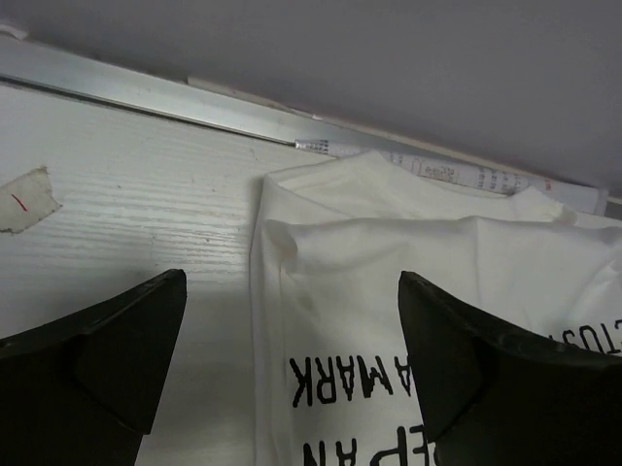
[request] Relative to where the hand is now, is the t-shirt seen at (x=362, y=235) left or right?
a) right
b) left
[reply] a
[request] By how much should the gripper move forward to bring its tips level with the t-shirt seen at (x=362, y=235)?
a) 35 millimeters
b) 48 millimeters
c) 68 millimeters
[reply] c
